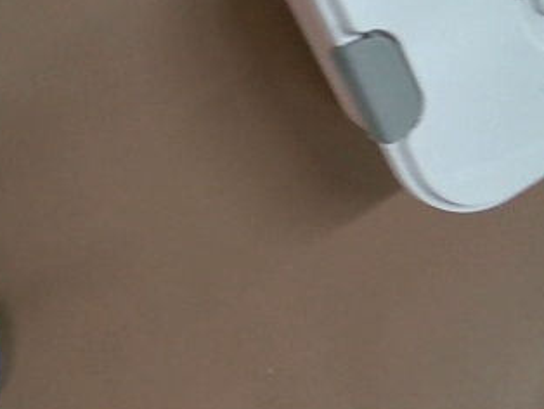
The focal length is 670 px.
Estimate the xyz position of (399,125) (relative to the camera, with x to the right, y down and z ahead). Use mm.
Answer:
(73, -46, 398)

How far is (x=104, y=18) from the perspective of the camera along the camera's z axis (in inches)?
18.59

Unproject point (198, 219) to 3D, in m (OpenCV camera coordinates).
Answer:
(-0.061, 0.012, 0.545)

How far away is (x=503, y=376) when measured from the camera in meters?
0.704

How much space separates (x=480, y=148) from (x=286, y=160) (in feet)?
0.565

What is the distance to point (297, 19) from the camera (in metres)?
0.518

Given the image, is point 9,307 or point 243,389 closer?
point 9,307

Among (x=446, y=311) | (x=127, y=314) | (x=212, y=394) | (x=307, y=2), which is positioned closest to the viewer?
(x=307, y=2)

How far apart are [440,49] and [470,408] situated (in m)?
0.442

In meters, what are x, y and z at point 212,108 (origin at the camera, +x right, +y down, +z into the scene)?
(-0.047, -0.074, 0.519)

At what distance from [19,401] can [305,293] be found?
10.30 inches

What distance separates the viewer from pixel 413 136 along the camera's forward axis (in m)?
0.406

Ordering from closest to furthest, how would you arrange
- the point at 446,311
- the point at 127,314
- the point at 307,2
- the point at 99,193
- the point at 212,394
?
the point at 307,2 → the point at 99,193 → the point at 127,314 → the point at 212,394 → the point at 446,311

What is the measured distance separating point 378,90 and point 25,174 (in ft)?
0.877

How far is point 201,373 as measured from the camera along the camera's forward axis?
0.592 metres

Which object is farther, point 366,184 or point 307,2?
point 366,184

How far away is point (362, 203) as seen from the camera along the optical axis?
58.9 cm

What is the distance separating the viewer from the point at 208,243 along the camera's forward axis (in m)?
0.554

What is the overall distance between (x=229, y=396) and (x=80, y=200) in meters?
0.231

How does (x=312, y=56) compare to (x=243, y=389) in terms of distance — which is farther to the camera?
(x=243, y=389)

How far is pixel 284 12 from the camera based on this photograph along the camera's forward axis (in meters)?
0.514

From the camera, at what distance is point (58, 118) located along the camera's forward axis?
0.483 metres

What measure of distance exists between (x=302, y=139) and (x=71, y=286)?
22.1 centimetres
